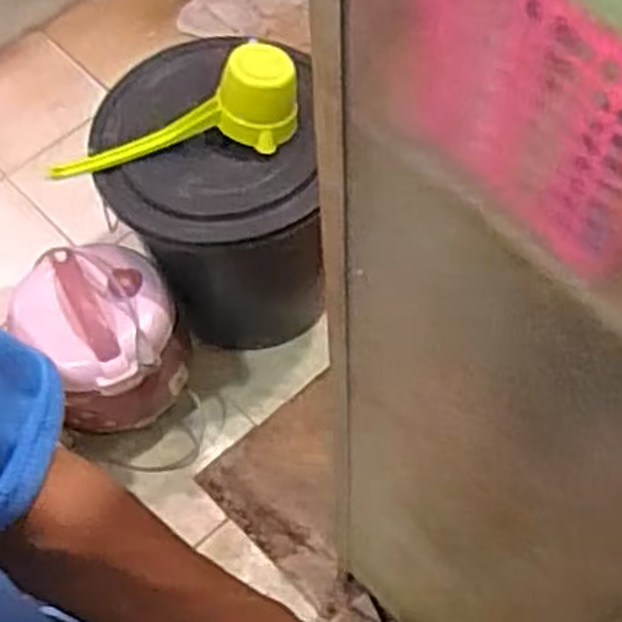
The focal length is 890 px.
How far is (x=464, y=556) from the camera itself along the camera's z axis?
0.83 meters

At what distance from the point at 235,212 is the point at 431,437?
76.6 centimetres

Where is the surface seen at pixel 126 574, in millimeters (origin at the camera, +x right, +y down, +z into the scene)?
(-86, 124, 409)

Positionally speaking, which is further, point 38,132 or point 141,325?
point 38,132

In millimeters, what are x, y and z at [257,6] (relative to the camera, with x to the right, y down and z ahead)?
(-129, -744, 2317)

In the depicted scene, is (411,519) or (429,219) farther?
(411,519)

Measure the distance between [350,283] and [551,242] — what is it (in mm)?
232

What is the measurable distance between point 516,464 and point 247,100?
94.4 cm

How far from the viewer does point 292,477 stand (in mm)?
1584

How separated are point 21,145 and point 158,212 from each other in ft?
2.72

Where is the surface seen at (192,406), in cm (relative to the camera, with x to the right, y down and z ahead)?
(-22.4, 18.4, 169.1)

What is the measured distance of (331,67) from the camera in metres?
0.49

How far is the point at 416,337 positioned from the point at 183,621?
27.7 cm

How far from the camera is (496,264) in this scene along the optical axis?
470 millimetres

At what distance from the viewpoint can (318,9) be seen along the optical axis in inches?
18.21

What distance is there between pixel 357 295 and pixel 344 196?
9.4 centimetres

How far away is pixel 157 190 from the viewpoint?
4.703ft

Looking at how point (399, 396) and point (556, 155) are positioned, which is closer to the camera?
point (556, 155)

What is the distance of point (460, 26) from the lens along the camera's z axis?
390mm

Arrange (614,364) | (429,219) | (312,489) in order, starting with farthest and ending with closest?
1. (312,489)
2. (429,219)
3. (614,364)

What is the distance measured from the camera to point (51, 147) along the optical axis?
210.8cm

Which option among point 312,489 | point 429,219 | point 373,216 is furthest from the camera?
point 312,489

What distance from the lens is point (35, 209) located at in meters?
2.04
